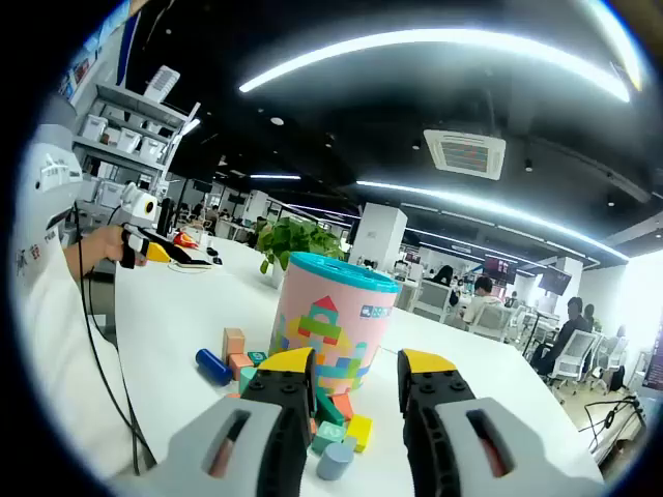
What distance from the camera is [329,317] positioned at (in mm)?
294

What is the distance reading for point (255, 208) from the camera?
574.2cm

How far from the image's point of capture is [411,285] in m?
3.227

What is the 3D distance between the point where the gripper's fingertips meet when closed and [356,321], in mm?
178

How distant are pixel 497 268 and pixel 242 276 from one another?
3.377 meters

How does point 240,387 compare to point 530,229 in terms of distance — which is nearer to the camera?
point 240,387

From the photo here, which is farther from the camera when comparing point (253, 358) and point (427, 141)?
point (427, 141)

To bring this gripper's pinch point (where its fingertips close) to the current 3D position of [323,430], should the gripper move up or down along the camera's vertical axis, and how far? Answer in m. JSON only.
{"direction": "down", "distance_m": 0.146}

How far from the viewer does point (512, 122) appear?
1.492 m

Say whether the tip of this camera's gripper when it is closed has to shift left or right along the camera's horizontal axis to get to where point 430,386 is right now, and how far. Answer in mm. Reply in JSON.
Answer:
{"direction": "right", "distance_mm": 21}

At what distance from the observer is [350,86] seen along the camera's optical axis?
194.1cm

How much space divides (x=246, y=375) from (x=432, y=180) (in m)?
3.982

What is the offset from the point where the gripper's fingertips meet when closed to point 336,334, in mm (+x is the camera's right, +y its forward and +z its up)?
(-31, 168, -62)

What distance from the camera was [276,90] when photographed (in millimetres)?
2213

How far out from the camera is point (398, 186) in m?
4.216

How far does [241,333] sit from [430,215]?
5.916 m

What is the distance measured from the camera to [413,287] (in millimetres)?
3193

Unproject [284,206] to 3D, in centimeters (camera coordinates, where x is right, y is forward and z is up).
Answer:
(-179.6, 572.2, 127.3)

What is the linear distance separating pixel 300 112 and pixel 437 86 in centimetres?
198.5

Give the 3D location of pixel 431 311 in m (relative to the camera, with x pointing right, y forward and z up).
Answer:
(1.058, 2.613, -0.756)

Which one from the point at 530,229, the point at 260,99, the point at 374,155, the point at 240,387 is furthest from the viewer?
the point at 530,229

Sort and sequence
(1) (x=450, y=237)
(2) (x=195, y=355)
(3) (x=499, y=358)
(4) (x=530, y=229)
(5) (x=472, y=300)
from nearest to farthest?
1. (2) (x=195, y=355)
2. (3) (x=499, y=358)
3. (5) (x=472, y=300)
4. (4) (x=530, y=229)
5. (1) (x=450, y=237)

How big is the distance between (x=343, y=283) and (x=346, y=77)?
247.2 cm

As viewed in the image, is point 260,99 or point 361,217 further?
point 361,217

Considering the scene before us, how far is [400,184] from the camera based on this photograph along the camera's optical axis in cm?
417.8

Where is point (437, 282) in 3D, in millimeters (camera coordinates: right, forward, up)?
(1165, 2707, -389)

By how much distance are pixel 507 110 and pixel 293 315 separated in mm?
2484
